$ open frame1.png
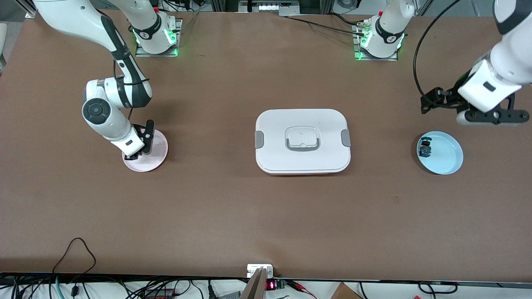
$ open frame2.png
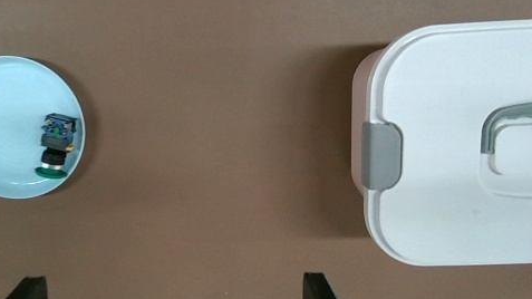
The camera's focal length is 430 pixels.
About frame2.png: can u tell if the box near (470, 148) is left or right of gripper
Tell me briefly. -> Going by the photo, right.
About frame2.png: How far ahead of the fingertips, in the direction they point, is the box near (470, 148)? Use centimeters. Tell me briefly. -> About 24.2cm along the axis.
